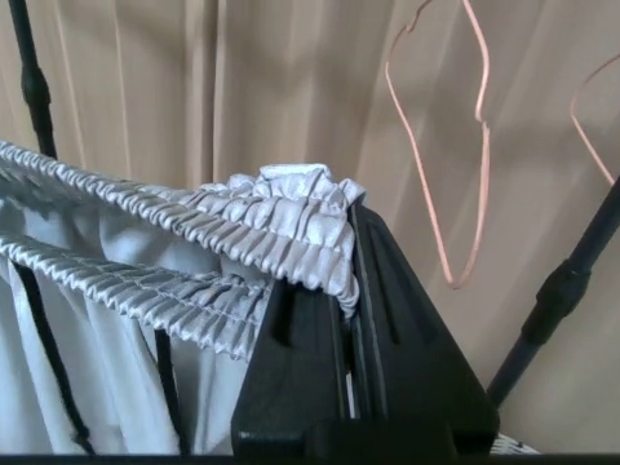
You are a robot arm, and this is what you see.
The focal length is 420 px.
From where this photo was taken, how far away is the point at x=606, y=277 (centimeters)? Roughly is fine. It's 66 centimeters away.
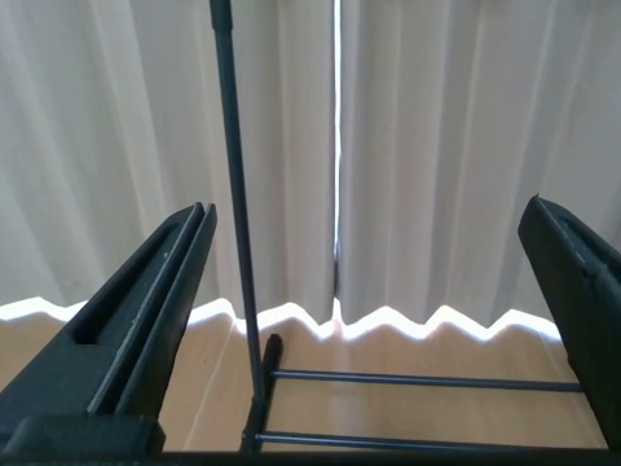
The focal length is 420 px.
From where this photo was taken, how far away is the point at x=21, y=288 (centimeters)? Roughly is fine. It's 121 centimeters away.
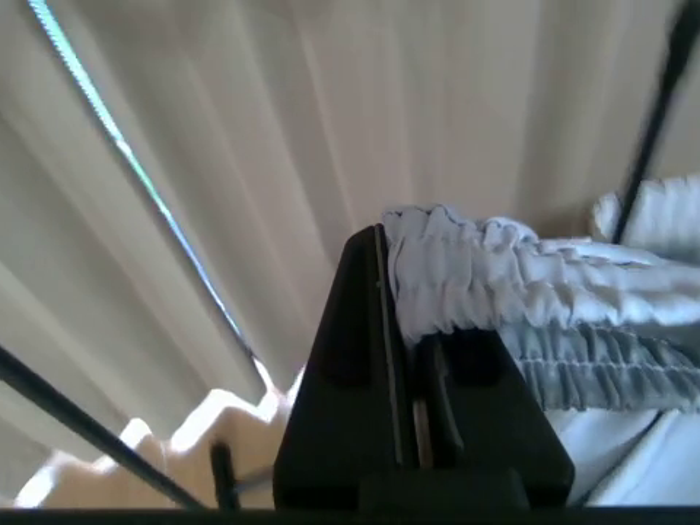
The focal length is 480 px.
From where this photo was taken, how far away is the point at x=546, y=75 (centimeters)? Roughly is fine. It's 74 centimeters away.
